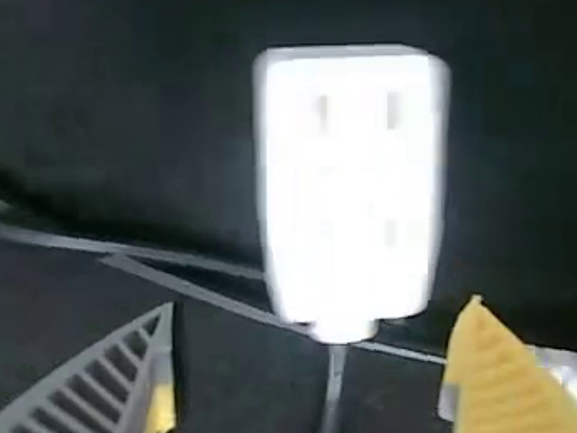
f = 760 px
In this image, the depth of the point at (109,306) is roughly 162 mm.
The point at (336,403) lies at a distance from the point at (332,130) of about 72 mm.
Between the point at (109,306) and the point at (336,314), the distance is 53 mm.
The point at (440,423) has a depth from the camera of 173 mm.
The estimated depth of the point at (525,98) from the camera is 148 mm.
